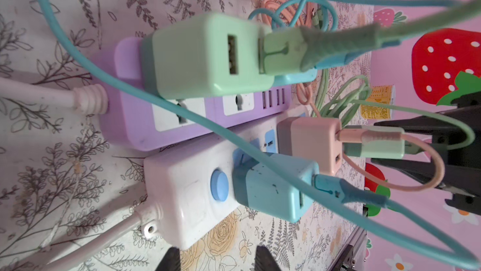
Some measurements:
**Question:** Need to know how long the plug located at (x=198, y=55) is before moving on. Answer in m. Just the number.
**Answer:** 0.05

**Question:** Using depth, how far is the white power strip located at (x=179, y=170) from the plug located at (x=198, y=55), in m? Just the number.
**Answer:** 0.07

**Question:** closest to cam between the white power strip located at (x=179, y=170) and the plug located at (x=198, y=55)?
**Answer:** plug

